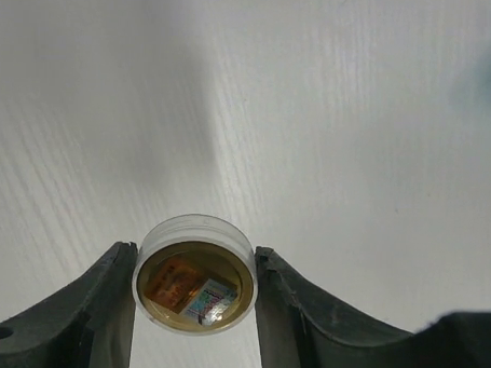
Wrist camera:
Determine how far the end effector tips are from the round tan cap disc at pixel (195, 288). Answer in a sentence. The round tan cap disc at pixel (195, 288) lies roughly 20 mm from the fingertips.
